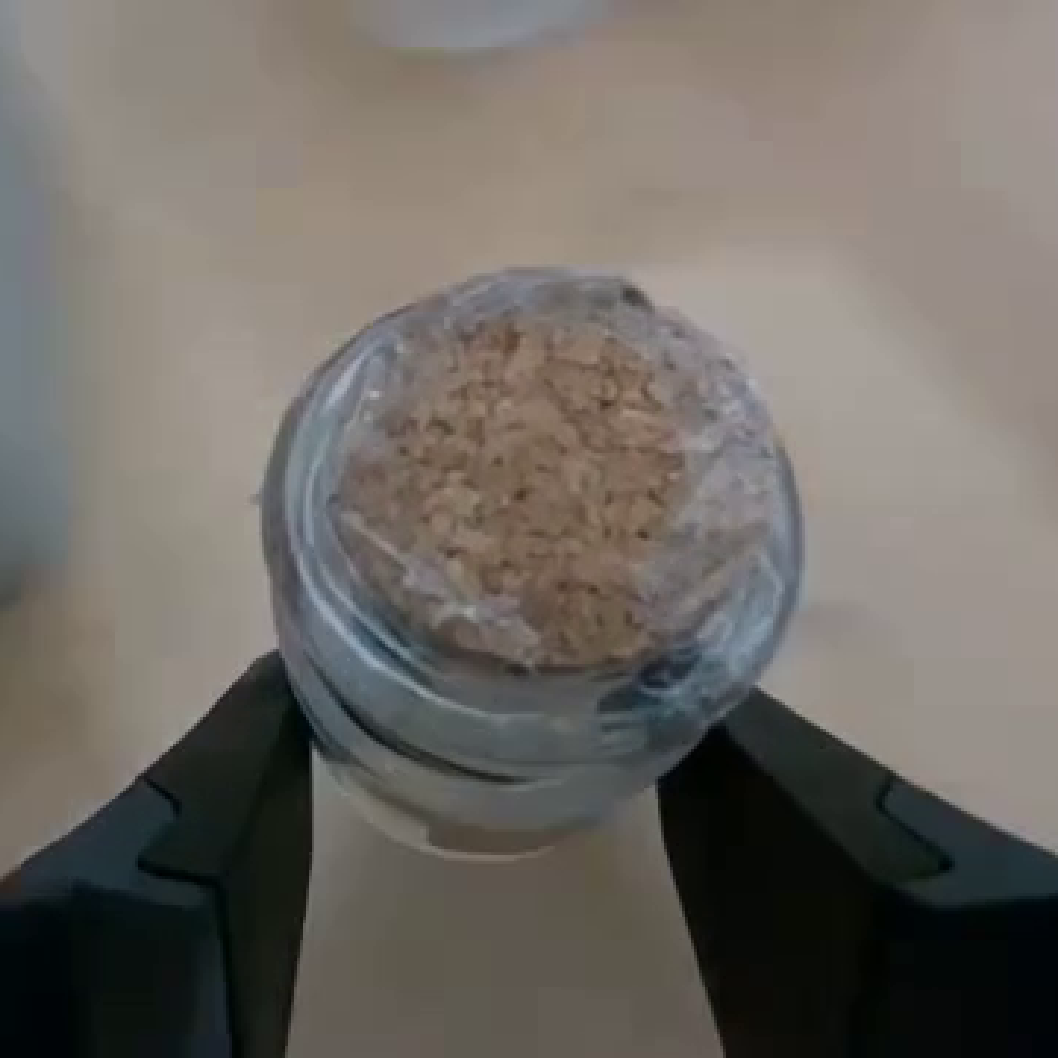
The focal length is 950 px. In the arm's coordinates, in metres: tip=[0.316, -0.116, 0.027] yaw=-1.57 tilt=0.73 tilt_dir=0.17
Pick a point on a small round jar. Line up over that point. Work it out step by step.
Small round jar: pixel (530, 559)
Spot straight below the gripper: (496, 694)
Error right in the image ≈ 0.005 m
Error up in the image ≈ 0.001 m
Image right, in the arm's axes = (cos(yaw), sin(yaw)) = (cos(-1.57), sin(-1.57)) = (0.001, -1.000)
Image up, in the arm's axes = (-sin(yaw), cos(yaw)) = (1.000, 0.001)
Move = error right · image right + error up · image up = 0.005 · (0.001, -1.000) + 0.001 · (1.000, 0.001) = (0.001, -0.005) m
New position = tip + move = (0.316, -0.116) + (0.001, -0.005) = (0.317, -0.121) m
Distance to move = √(0.001² + (-0.005)²) = 0.005 m
Lined up before moving (within 0.02 m)? 0.005 < 0.02, so yes
